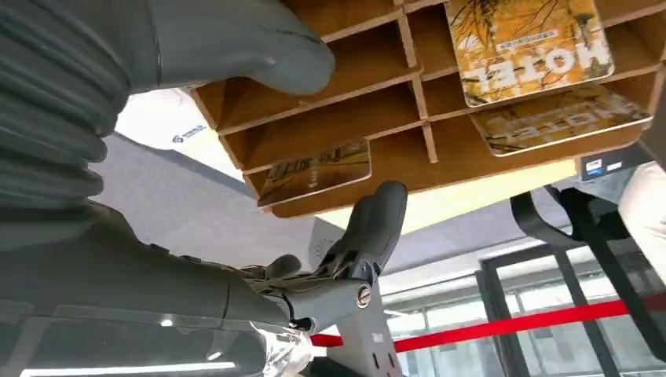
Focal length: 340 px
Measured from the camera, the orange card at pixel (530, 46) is 14.2 centimetres away.
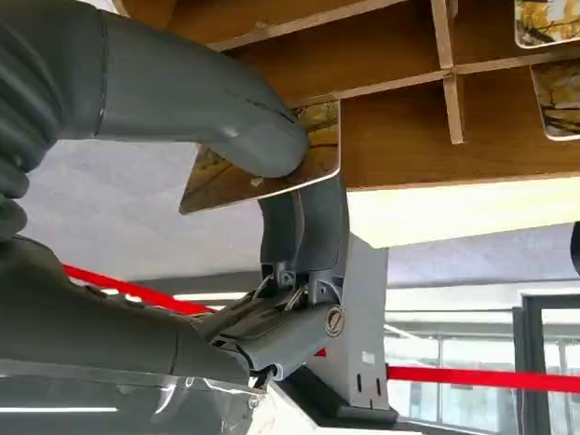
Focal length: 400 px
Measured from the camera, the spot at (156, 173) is 217.4 centimetres away.
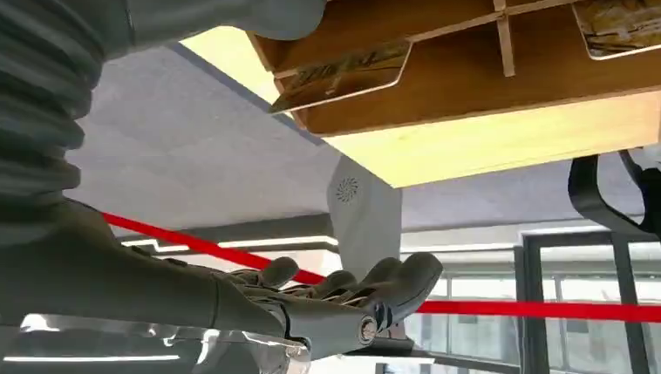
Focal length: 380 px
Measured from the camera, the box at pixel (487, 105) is 15.8 centimetres away.
